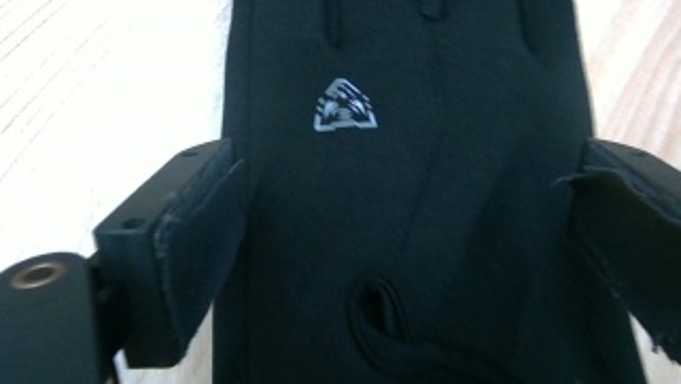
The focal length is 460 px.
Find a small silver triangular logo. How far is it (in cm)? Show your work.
Location: (346, 107)
Opposite edges: (319, 105), (370, 105)
Size in the image = 370 - 319 = 51 px
True size ≈ 1.5 cm
Depth = focal length * true size / size in the image = 460 * 1.5 / 51 = 13.5 cm
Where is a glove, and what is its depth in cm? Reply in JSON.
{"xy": [402, 183], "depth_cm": 12.3}
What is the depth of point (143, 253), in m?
0.067
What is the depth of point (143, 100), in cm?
13.8
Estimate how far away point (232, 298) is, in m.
0.104
